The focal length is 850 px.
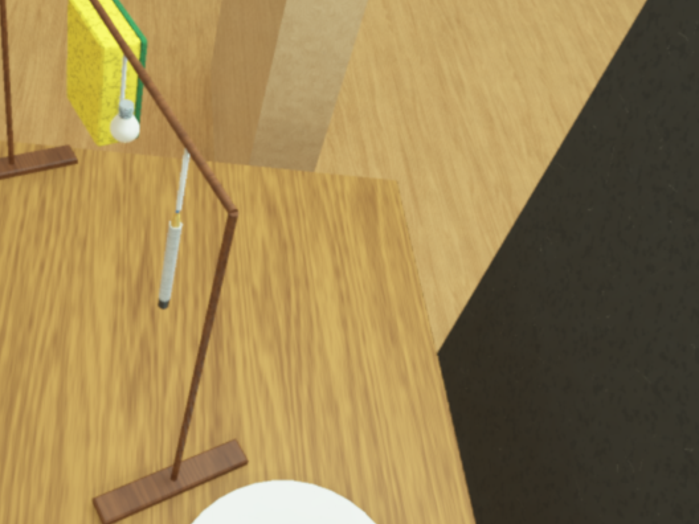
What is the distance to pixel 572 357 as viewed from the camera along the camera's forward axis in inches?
47.08

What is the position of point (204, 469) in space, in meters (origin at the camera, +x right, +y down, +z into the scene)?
(-0.151, 0.216, 0.878)

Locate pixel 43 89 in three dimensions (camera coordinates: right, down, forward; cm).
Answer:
(-79.5, -44.8, 221.0)

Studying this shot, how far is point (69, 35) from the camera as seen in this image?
74.9cm

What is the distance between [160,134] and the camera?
2215mm

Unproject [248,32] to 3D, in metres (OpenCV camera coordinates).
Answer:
(-0.210, -0.477, 1.768)

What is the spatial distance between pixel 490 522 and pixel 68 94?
3.225 feet

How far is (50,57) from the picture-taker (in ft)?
7.534

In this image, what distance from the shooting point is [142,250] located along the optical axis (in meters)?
1.059

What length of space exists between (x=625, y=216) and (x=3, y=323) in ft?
2.529

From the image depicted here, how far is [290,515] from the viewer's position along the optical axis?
0.872 meters

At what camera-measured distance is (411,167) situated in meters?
2.390

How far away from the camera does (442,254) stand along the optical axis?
2197 mm

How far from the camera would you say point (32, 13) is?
2394 millimetres
